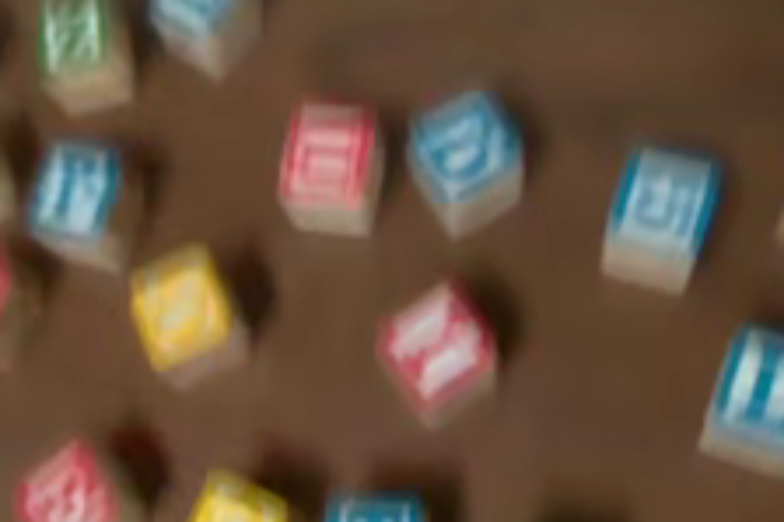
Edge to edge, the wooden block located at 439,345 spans 3.5 centimetres.
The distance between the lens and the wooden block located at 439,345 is 37.7 centimetres.
